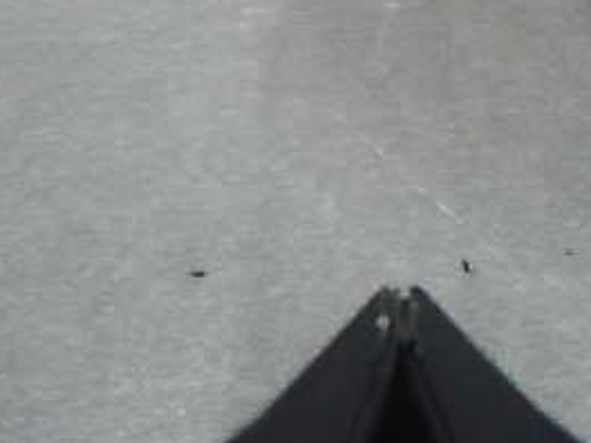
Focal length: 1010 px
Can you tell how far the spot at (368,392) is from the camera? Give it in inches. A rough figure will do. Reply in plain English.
Measured from the camera, the spot at (368,392) is 4 inches away.

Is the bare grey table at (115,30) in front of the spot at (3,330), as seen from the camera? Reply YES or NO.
NO.

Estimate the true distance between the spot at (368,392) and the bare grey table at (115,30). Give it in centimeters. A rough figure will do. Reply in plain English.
The Euclidean distance from the spot at (368,392) to the bare grey table at (115,30) measures 30 centimeters.

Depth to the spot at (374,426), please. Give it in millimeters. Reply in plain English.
The spot at (374,426) lies at roughly 100 millimeters from the camera.

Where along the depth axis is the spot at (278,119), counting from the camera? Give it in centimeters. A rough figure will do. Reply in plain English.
Relative to the camera, the spot at (278,119) sits at a depth of 33 centimeters.

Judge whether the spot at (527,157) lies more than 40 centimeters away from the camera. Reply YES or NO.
NO.

